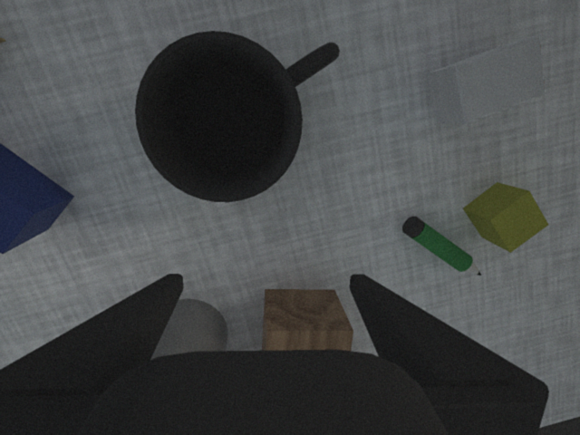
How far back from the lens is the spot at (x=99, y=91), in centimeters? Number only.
23.0

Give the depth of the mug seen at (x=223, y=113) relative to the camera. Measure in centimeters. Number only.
23.8

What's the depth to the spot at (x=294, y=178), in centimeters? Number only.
26.0

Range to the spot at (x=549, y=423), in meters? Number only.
0.367

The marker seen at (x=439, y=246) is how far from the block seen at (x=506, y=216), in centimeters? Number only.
5.1

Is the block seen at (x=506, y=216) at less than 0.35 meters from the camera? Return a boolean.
True

